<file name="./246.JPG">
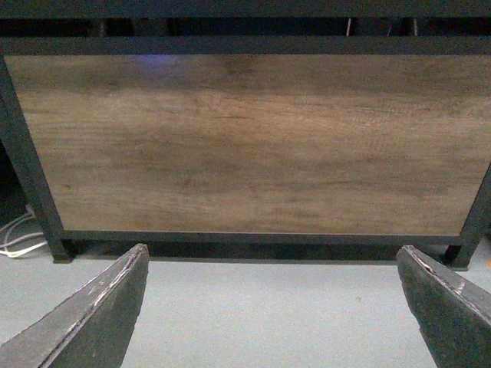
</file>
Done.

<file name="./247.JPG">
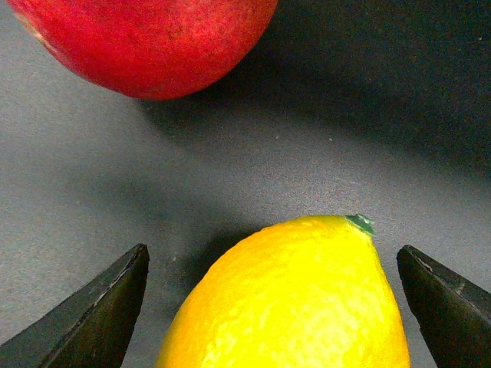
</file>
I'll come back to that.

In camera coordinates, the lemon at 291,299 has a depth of 2.6 in.
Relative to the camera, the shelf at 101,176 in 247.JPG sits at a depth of 4.7 in.
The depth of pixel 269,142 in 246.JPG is 23.3 in.
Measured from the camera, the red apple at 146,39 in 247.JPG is 2.8 in away.
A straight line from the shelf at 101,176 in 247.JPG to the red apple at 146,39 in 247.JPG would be 2.7 in long.
